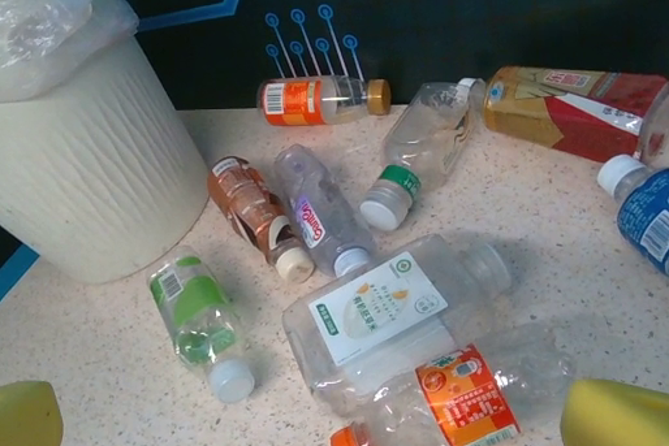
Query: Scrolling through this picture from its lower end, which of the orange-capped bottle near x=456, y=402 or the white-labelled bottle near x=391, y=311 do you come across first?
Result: The orange-capped bottle.
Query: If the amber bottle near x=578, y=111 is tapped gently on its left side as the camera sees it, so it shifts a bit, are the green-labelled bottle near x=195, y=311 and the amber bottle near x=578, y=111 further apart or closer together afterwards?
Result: Further apart.
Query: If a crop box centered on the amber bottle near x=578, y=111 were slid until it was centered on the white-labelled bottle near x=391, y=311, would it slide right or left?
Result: Left.
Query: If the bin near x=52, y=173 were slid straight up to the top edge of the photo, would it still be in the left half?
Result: Yes.
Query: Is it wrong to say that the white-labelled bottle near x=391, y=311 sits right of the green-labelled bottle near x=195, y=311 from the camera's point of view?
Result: No.
